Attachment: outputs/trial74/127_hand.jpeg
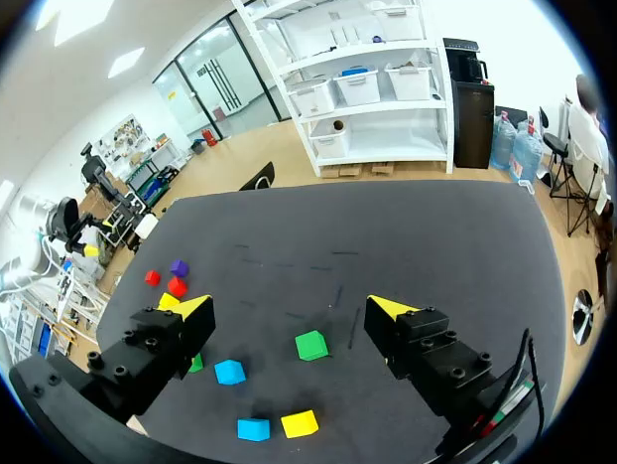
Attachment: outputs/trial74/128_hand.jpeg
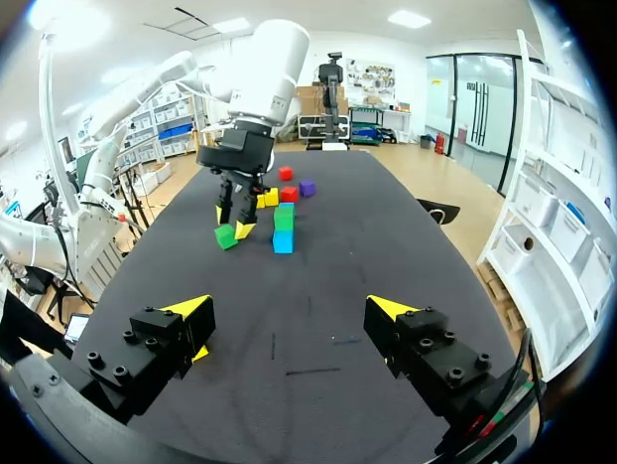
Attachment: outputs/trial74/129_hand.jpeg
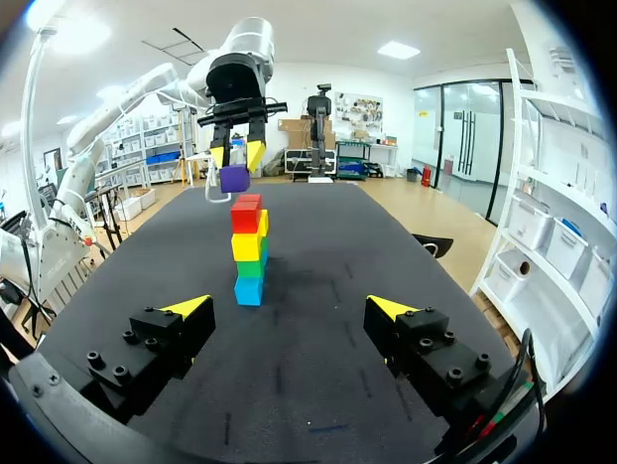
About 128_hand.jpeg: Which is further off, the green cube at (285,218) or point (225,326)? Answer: The green cube at (285,218)
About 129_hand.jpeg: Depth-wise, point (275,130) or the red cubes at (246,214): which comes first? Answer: The red cubes at (246,214)
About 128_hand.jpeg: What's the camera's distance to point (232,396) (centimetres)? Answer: 16 centimetres
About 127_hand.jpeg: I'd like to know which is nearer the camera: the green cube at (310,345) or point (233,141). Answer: The green cube at (310,345)
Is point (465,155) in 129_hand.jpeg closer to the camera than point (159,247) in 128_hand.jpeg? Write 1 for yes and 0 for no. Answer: 0
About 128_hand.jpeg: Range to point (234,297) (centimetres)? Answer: 27 centimetres
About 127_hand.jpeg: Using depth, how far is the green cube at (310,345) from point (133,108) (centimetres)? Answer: 540 centimetres
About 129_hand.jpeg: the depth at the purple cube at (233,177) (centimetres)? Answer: 23 centimetres
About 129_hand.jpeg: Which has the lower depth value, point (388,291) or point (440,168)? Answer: Point (388,291)
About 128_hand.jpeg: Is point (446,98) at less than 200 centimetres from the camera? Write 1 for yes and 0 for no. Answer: 0
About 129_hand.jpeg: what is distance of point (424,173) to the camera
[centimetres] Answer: 404 centimetres
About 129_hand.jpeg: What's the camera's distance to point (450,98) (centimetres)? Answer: 290 centimetres
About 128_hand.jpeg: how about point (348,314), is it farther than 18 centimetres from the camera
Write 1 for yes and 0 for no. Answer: 1
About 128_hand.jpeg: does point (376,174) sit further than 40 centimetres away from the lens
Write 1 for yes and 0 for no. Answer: 1
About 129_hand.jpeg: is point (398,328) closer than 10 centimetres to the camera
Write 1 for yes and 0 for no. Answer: 1
